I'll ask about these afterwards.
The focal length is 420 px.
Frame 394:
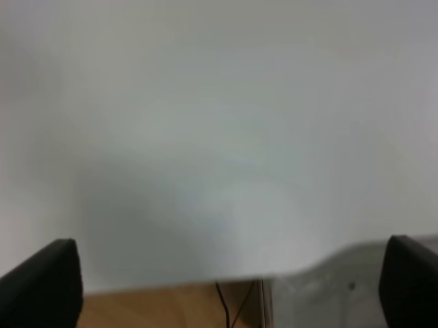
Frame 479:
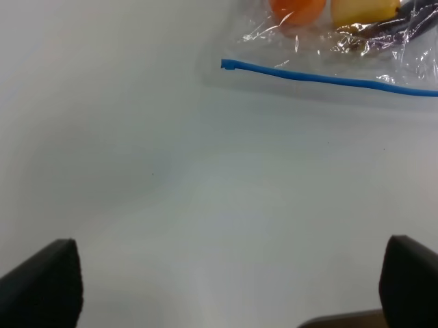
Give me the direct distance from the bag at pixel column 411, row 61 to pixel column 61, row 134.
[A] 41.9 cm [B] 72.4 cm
[A]
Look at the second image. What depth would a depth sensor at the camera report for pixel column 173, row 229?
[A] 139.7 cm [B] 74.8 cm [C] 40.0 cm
[C]
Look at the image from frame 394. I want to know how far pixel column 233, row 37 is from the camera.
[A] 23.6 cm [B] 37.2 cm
[A]
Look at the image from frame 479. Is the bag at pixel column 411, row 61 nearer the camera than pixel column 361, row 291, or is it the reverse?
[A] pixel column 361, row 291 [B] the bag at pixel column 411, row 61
[A]
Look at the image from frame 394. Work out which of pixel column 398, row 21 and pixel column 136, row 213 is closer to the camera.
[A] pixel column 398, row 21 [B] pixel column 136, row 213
[A]
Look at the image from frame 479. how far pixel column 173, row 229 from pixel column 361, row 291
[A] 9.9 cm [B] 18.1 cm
[B]
